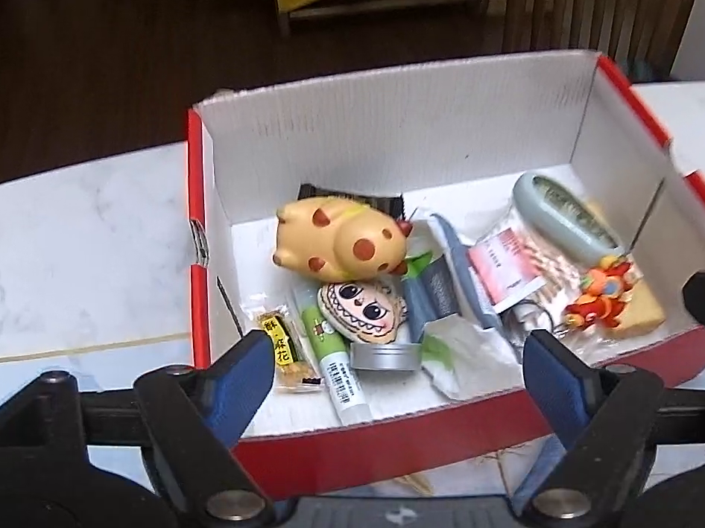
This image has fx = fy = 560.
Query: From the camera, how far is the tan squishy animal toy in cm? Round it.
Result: 31 centimeters.
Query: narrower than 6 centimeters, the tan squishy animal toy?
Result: Yes.
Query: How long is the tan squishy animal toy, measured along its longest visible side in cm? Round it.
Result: 7 centimeters.
